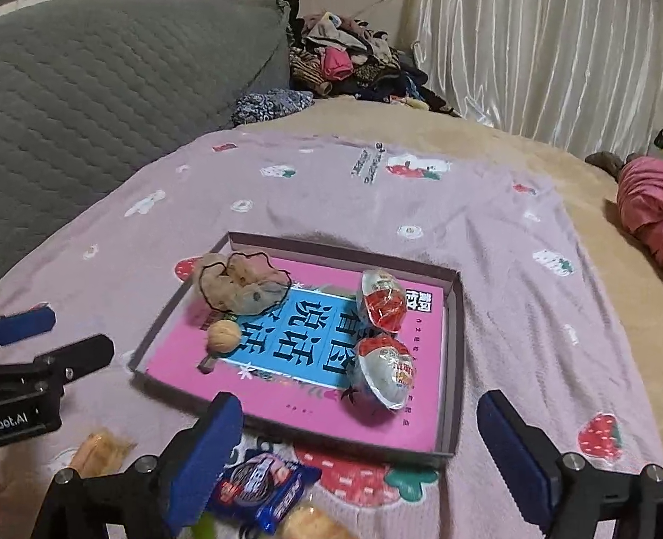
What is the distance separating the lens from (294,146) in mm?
762

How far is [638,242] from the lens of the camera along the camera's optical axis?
1.758ft

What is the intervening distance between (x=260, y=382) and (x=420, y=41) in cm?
245.7

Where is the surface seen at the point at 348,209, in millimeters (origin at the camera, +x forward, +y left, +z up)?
(509, -25, 95)

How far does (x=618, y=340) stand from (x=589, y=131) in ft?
8.38

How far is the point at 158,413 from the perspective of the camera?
0.830ft

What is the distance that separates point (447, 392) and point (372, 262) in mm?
183

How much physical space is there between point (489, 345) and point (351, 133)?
79.0 cm

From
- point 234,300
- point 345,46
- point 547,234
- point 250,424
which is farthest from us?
point 345,46

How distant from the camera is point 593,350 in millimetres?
294

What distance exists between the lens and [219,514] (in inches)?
7.03

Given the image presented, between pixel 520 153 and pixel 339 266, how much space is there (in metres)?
0.95

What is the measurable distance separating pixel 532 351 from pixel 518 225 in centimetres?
28.3

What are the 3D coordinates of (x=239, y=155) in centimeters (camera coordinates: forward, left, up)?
(71.4, 21.8, 27.0)

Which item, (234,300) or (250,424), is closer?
(250,424)

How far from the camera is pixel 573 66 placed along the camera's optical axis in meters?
1.57

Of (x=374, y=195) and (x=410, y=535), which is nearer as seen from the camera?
(x=410, y=535)

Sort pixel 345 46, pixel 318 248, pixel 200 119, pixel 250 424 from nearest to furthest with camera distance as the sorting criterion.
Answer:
pixel 250 424 < pixel 318 248 < pixel 200 119 < pixel 345 46

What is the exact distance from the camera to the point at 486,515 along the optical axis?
0.17 meters

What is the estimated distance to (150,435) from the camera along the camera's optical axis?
0.23 meters

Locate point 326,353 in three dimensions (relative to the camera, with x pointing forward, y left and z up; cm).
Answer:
(30.9, 0.5, -8.2)

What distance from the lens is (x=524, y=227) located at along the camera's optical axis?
0.50 meters
